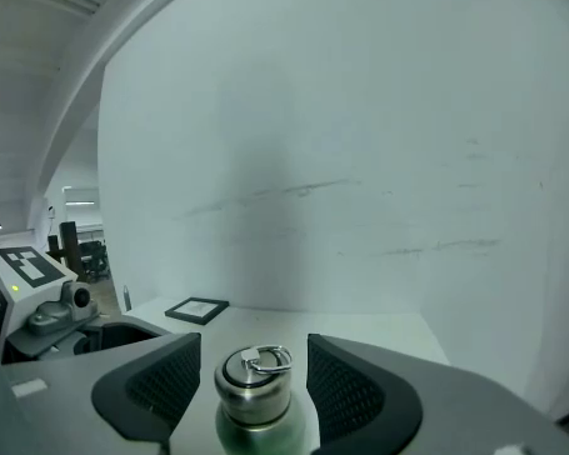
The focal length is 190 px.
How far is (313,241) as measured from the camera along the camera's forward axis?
0.407m

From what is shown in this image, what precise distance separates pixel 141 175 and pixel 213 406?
717mm

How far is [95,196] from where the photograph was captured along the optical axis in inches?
116.35

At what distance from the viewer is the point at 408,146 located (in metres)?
0.340

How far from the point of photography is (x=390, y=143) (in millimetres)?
349

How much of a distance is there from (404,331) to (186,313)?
49.2cm

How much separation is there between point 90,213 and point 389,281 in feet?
17.137

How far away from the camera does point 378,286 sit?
1.226ft

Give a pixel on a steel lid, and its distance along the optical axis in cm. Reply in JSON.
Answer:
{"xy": [254, 384], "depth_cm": 8.7}

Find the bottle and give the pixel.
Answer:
[259, 436]

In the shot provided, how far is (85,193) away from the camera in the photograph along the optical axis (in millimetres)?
2724

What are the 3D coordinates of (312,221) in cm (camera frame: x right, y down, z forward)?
(5.8, -1.2, 40.5)

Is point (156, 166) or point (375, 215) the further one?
point (156, 166)

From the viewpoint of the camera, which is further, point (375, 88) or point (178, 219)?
point (178, 219)

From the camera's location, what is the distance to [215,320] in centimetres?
40.2

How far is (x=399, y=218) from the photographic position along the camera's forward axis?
0.356 meters

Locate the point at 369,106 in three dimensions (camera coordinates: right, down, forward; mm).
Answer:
(180, -248, 354)

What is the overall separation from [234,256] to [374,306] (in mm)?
349

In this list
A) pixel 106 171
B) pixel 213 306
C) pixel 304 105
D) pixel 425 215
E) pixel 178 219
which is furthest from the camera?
pixel 106 171
